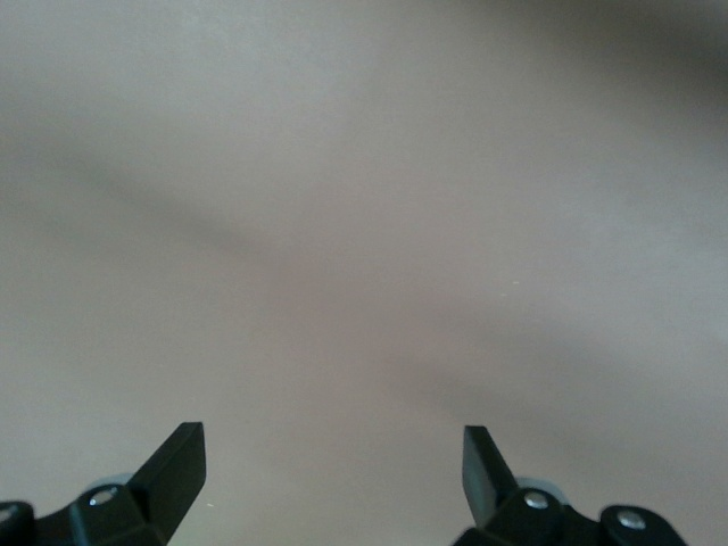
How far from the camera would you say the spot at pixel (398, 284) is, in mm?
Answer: 495 millimetres
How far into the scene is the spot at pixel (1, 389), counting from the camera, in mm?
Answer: 576 millimetres
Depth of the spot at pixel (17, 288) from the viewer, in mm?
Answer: 539 millimetres
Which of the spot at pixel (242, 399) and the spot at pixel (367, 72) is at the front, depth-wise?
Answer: the spot at pixel (367, 72)
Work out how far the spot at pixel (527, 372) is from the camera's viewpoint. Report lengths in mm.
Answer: 505 millimetres
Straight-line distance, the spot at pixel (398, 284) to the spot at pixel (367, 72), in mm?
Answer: 226 millimetres
